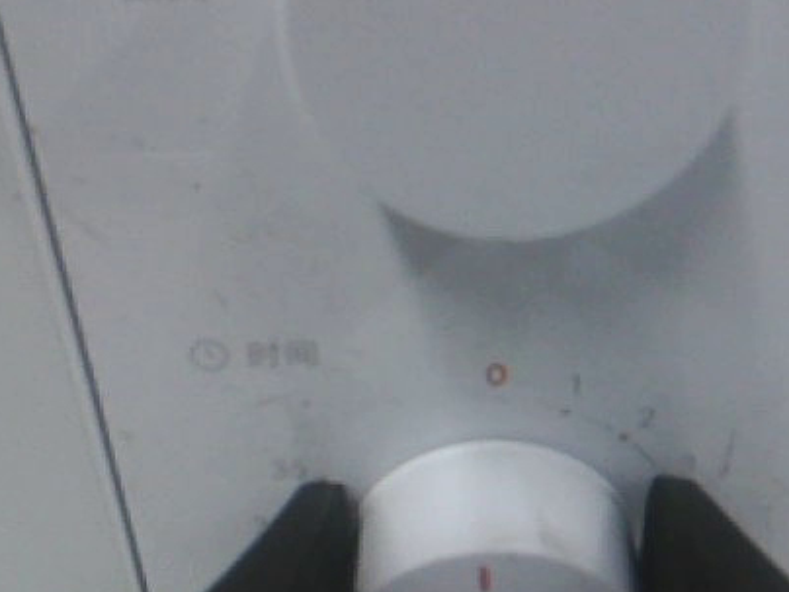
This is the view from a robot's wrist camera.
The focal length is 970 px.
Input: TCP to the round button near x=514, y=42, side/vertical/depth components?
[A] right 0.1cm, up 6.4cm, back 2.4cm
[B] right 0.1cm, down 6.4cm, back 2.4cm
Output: A
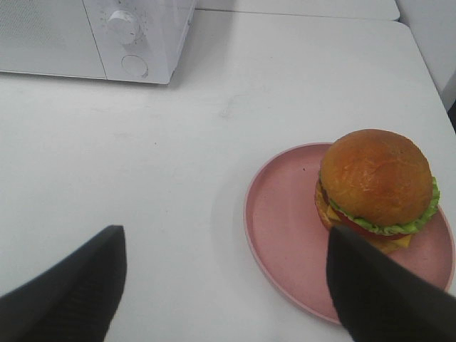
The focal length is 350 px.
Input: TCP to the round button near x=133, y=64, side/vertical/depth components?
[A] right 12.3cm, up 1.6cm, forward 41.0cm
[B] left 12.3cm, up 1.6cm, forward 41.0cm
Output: B
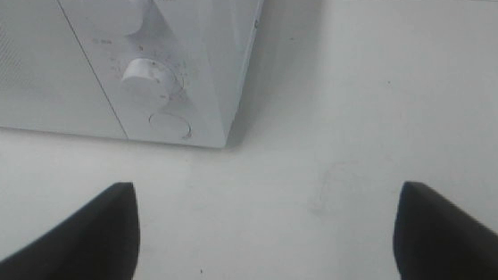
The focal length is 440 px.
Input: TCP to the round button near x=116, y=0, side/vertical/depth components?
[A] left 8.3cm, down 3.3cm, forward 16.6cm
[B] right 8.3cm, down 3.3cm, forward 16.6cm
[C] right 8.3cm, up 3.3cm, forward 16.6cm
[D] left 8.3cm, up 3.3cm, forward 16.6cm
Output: D
